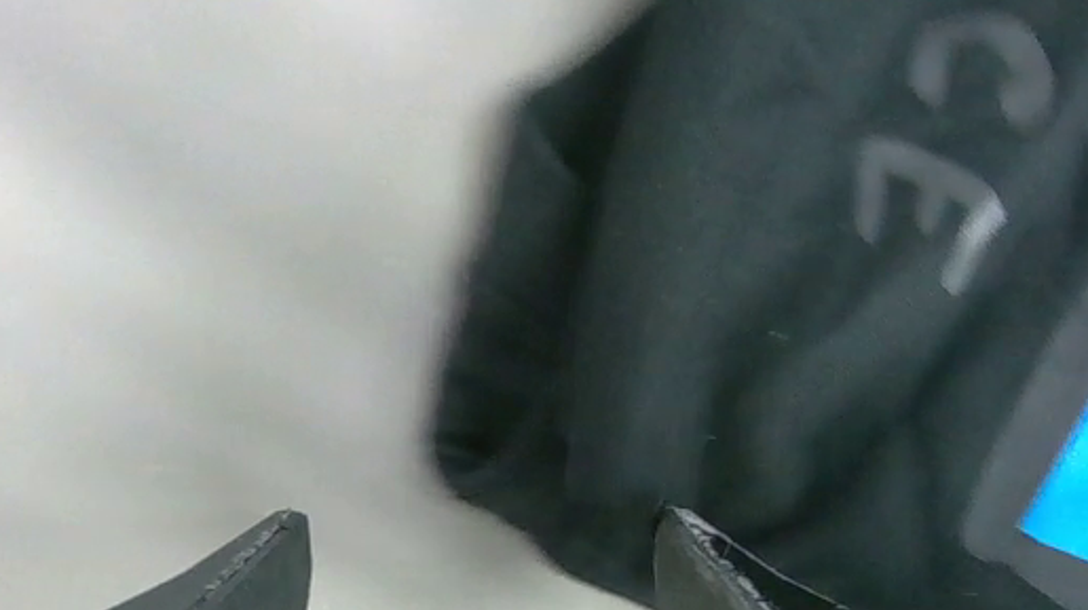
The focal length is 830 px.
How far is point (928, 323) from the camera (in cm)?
16.3
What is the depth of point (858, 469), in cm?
16.7
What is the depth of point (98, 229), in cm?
16.5
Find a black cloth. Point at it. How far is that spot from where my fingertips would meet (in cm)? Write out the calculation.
Where the fingertips would meet: pixel (478, 532), depth ≈ 14.9 cm
Black cloth: pixel (719, 330), depth ≈ 16.0 cm
Forward = object depth − fingertip depth = 16.0 − 14.9 = 1.1 cm
Right of the fingertips ≈ 4.7 cm
Down from the fingertips ≈ -3.8 cm
Straight-line distance = √(forward² + right² + down²) = √(1.1² + 4.7² + (-3.8)²) = 6.1 cm
